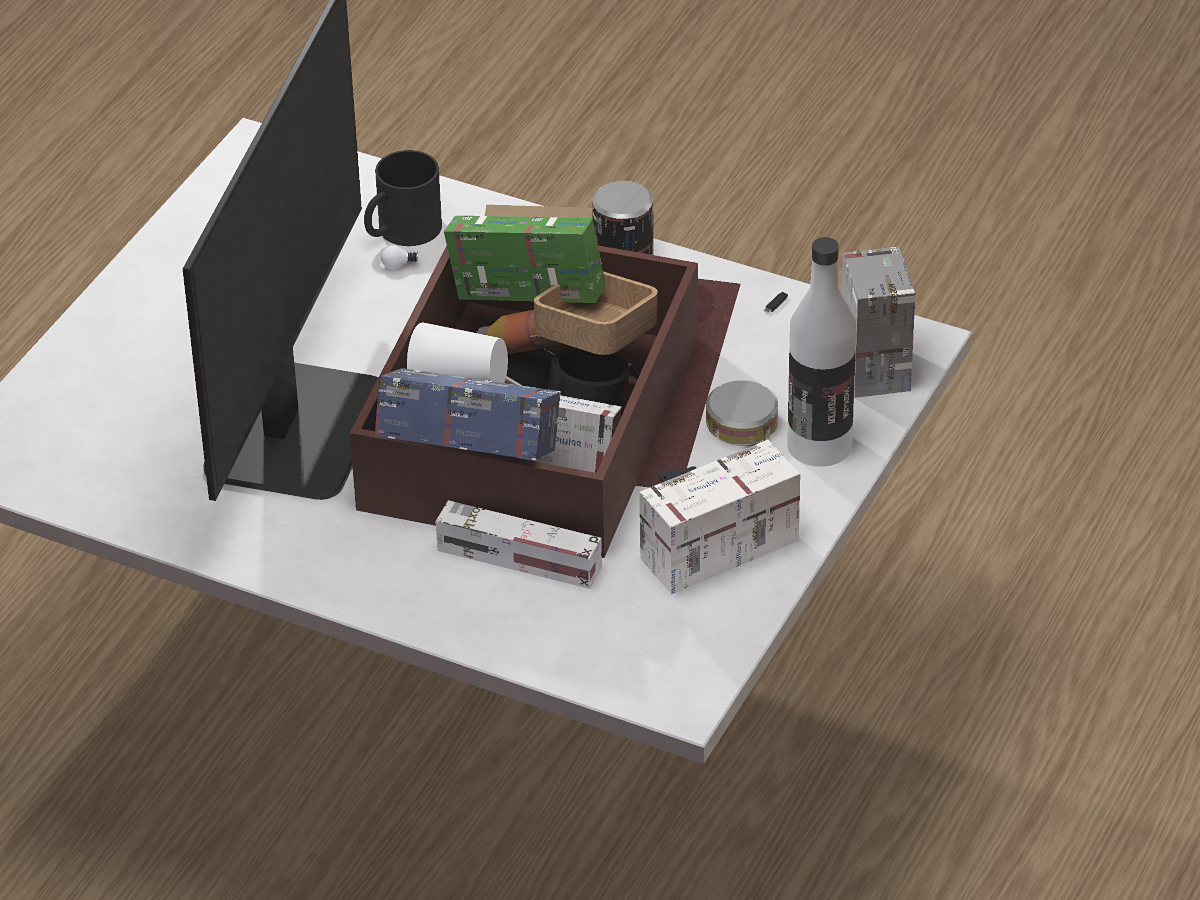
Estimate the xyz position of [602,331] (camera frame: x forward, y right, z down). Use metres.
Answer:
(4.491, 0.003, -0.138)

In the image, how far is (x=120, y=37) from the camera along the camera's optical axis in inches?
246.41

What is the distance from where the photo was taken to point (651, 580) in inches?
172.56

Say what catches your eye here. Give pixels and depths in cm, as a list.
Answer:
- tray (599,319): 457.8 cm

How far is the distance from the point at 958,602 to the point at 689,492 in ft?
3.299

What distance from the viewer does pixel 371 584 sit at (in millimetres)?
4386

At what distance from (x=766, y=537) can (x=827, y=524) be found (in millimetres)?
92

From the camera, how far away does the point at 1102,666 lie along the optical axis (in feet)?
16.914

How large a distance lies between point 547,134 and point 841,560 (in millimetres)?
1059

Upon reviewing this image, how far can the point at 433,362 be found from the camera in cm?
444.3

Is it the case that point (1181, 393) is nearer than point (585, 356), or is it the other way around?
point (585, 356)

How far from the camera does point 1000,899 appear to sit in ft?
15.921

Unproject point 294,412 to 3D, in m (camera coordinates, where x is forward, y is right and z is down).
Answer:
(4.582, -0.362, -0.044)

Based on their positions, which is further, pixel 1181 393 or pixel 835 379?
pixel 1181 393

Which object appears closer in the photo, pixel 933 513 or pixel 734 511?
pixel 734 511

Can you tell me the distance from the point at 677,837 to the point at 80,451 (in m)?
0.944

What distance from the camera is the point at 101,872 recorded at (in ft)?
16.116

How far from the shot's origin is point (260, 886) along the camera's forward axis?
4.890m
